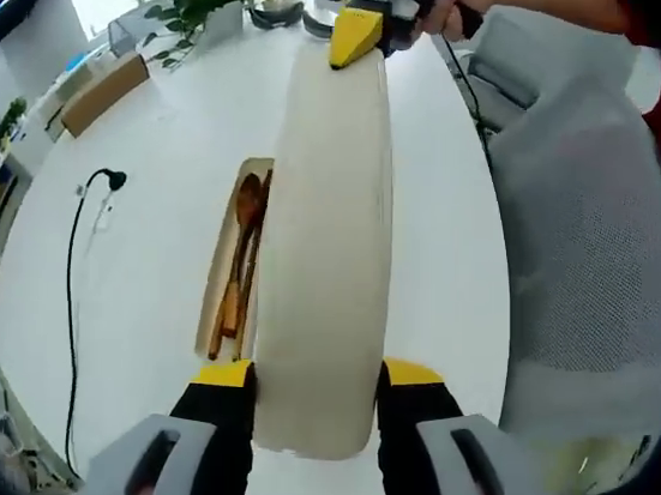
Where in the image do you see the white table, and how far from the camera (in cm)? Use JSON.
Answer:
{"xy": [131, 267], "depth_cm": 25.8}

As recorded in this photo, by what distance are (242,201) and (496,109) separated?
1390mm

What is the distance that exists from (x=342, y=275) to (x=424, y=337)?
0.608 ft

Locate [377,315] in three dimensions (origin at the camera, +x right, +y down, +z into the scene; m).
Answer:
(0.019, 0.027, 0.098)

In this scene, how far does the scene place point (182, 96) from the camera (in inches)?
16.09

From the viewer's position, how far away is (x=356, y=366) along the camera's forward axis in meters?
0.094

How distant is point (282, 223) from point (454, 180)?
300 millimetres

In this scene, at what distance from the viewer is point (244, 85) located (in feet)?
1.341

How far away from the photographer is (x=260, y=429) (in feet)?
0.296

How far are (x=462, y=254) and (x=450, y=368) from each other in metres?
0.132

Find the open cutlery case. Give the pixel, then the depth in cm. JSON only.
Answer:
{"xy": [223, 279], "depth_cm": 24.5}

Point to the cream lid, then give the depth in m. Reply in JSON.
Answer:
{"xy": [322, 230], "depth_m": 0.102}

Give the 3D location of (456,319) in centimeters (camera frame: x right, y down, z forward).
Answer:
(13.7, 7.8, 24.5)

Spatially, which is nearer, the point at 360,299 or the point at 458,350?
the point at 360,299

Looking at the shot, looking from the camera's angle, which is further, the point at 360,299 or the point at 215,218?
the point at 215,218

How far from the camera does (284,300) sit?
0.100 metres

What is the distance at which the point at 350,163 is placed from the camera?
0.107m

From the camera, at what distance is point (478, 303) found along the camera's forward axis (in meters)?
0.251

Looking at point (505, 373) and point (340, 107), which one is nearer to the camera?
point (340, 107)

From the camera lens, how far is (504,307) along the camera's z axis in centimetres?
24.8
